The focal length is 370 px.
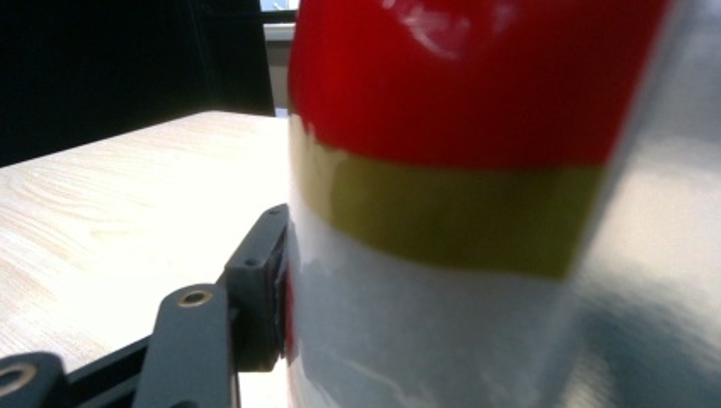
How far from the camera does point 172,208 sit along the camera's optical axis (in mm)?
330

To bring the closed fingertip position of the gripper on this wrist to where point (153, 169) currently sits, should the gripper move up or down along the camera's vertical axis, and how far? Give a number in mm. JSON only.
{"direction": "up", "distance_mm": 46}

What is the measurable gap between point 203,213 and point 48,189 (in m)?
0.203

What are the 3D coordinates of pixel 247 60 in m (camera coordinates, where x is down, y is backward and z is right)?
(-0.524, -1.345, -0.410)

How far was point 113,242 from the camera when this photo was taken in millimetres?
285

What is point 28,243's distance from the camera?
28.9cm

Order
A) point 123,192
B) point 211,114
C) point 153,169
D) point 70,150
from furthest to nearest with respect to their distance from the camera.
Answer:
point 211,114 → point 70,150 → point 153,169 → point 123,192

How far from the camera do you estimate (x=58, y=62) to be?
0.758 metres

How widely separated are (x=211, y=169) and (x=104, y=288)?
0.647ft

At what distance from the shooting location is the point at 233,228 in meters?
0.293

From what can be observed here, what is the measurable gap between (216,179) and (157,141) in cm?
19.8

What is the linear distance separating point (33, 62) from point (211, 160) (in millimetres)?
602

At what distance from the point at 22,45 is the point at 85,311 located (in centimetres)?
78.8

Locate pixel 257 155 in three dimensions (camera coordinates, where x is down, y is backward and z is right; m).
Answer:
(-0.058, -0.443, -0.122)

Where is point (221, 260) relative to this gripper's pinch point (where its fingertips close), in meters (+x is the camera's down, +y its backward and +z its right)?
(0.033, -0.142, -0.104)

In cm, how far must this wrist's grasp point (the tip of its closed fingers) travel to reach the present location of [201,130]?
52.2

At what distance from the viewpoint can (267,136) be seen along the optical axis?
506 millimetres

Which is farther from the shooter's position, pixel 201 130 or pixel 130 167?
pixel 201 130

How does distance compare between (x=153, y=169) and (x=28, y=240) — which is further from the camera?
(x=153, y=169)

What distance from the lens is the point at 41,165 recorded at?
17.65 inches

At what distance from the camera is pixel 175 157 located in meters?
0.454

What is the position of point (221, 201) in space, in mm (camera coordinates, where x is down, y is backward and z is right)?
(-2, -337, -126)

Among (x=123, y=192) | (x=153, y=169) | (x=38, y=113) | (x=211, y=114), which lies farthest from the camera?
(x=38, y=113)

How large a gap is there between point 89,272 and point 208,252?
79 millimetres

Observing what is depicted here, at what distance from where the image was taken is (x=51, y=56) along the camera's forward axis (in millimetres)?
748

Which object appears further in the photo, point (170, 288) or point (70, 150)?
point (70, 150)
